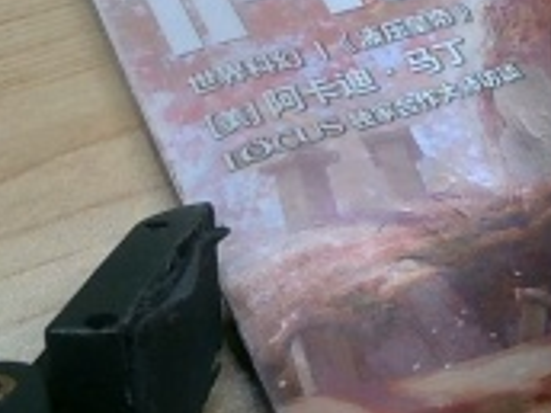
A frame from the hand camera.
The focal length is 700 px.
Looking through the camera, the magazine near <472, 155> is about 124 mm away.
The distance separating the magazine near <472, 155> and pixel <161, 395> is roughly 74 mm.
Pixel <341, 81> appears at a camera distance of 132 mm.
